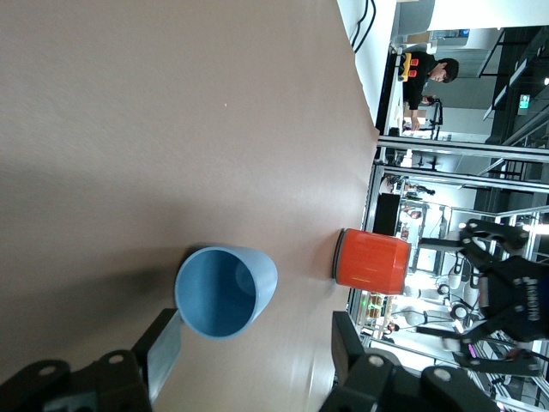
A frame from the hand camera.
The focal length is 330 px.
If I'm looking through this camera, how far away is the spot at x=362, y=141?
1149 millimetres
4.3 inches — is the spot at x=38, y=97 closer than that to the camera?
nope
